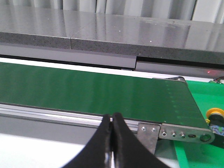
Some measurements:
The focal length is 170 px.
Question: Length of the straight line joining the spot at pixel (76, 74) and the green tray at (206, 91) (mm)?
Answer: approx 355 millimeters

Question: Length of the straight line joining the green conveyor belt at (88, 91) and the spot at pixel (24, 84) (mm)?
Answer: approx 130 millimeters

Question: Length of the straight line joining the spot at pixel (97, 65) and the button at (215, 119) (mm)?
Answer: approx 385 millimeters

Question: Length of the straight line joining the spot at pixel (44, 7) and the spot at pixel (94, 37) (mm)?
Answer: approx 727 millimeters

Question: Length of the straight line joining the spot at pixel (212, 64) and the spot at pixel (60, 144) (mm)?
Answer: approx 525 millimeters

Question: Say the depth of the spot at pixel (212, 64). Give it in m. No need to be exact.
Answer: Roughly 0.57 meters from the viewpoint.

